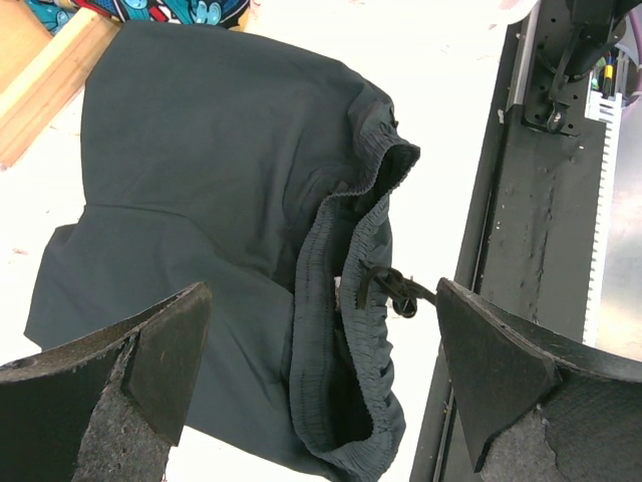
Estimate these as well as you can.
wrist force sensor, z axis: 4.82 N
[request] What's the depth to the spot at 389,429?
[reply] 30.8 centimetres
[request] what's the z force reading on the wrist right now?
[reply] 4.82 N
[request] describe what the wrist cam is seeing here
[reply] A pair of dark shorts with a gathered waistband and a tied cord lies on a white surface between two dark gripper fingers, with patterned cloth at the top edge and a dark rail-like strip on the right.
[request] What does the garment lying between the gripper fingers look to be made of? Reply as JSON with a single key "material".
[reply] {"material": "fabric"}
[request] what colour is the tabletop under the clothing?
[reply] white
